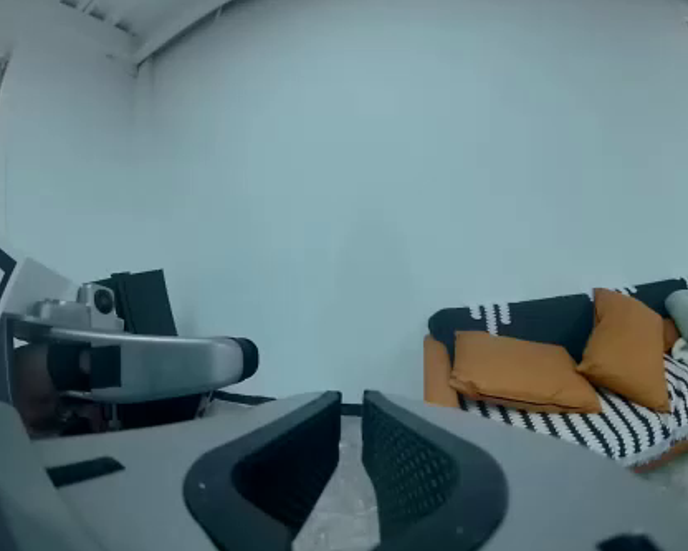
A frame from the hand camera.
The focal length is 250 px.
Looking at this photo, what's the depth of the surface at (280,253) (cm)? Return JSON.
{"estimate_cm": 132.0}
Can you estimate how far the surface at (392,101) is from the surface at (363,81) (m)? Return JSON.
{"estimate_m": 0.191}
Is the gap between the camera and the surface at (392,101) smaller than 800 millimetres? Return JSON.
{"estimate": false}
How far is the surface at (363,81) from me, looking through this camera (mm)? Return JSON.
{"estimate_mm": 1043}
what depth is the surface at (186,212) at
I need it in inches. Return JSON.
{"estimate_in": 58.0}
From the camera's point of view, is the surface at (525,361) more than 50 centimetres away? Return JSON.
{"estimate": true}
